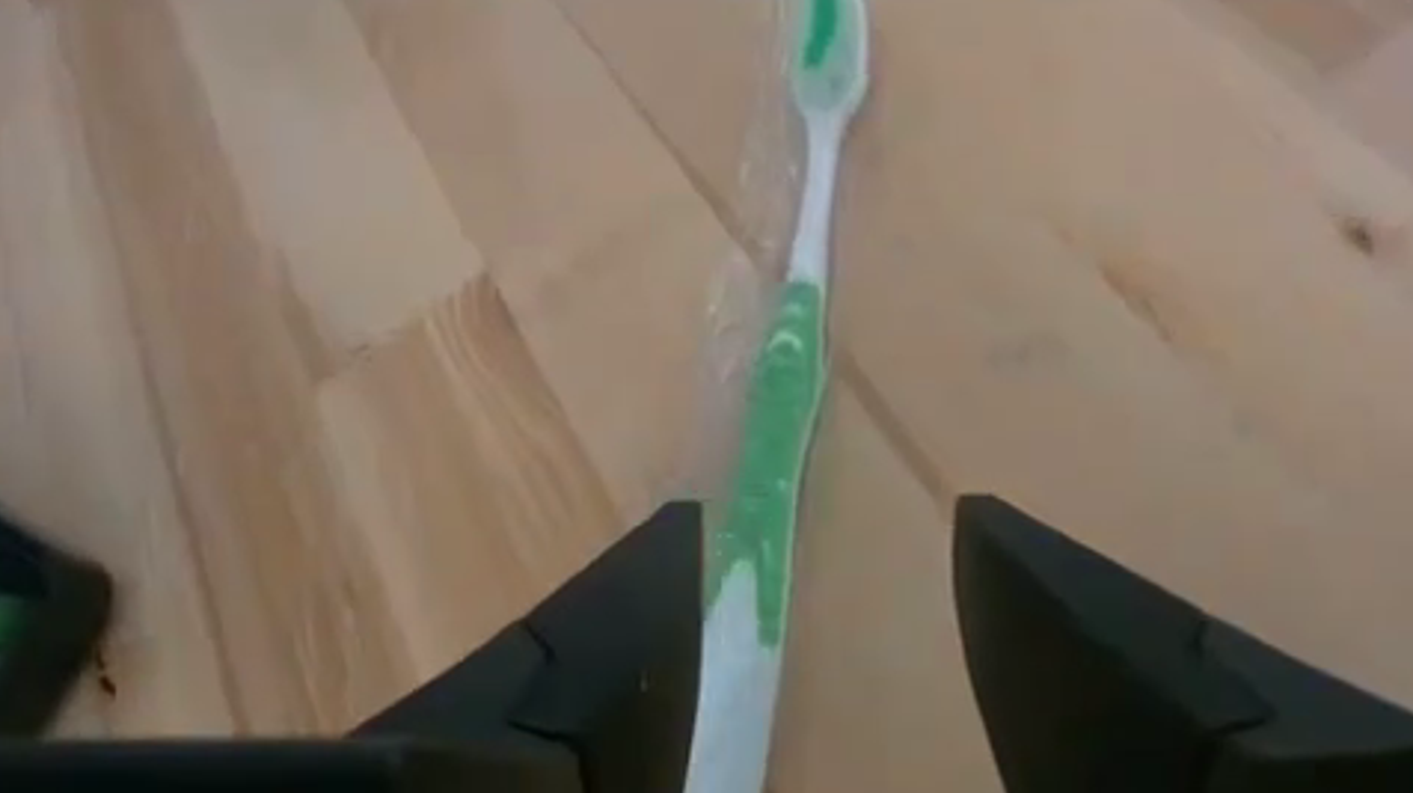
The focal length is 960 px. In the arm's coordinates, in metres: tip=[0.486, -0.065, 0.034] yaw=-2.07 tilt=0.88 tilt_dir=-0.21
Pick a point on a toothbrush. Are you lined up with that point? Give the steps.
Toothbrush: pixel (749, 550)
Where the gripper would land if lowered straight down: (906, 604)
Gap right in the image ≈ -0.024 m
Gap up in the image ≈ 0.010 m
Image right, in the arm's axes = (cos(yaw), sin(yaw)) = (cos(-2.07), sin(-2.07)) = (-0.479, -0.878)
Image up, in the arm's axes = (-sin(yaw), cos(yaw)) = (0.878, -0.479)
Move = gap right × image right + gap up × image up = -0.024 × (-0.479, -0.878) + 0.010 × (0.878, -0.479) = (0.020, 0.016) m
New position = tip + move = (0.486, -0.065) + (0.020, 0.016) = (0.506, -0.049) m
Length of the move = √(0.020² + 0.016²) = 0.026 m
Lined up (within 0.02 m)? 0.026 ≥ 0.02, so no
